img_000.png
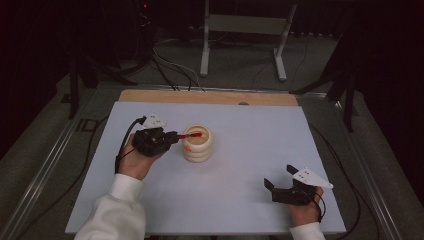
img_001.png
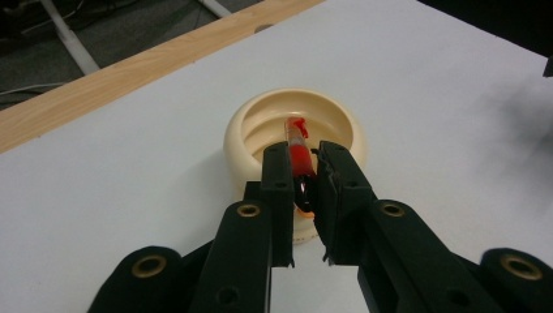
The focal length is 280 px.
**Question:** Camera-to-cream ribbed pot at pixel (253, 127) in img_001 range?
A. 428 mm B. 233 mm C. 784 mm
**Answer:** B.

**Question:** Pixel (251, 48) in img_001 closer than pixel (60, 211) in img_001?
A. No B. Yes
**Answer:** A.

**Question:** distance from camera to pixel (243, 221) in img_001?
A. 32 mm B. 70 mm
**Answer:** B.

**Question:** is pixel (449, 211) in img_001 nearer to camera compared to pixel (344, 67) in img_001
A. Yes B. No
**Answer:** A.

